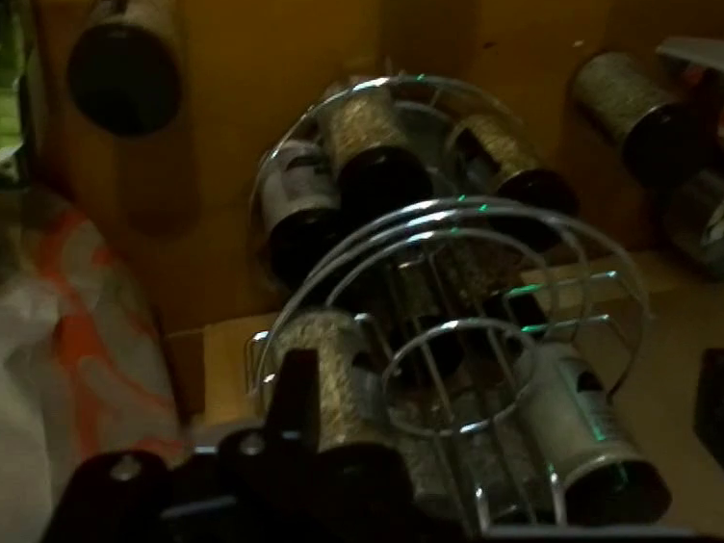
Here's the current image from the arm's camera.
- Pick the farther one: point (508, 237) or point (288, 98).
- Point (288, 98) is farther.
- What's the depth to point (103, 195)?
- Approximately 41 centimetres.
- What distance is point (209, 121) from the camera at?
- Its depth is about 40 centimetres.
